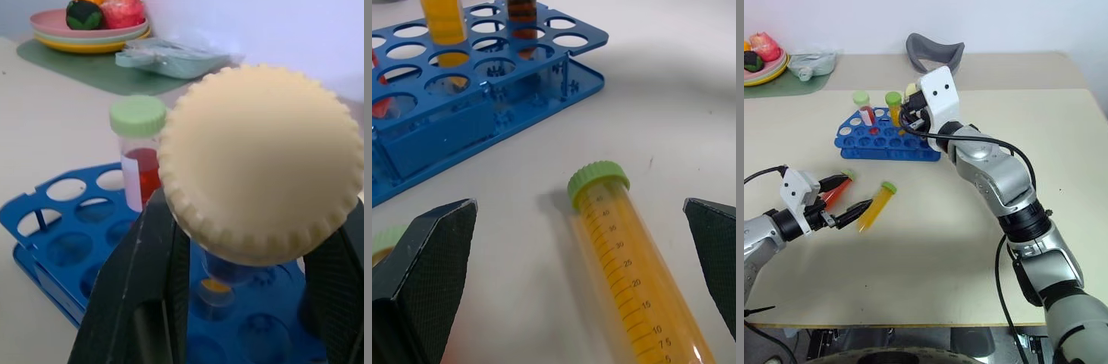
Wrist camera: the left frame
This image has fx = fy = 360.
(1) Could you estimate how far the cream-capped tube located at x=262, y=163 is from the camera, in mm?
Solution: 63 mm.
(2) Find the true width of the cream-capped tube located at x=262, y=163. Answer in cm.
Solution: 3.7 cm.
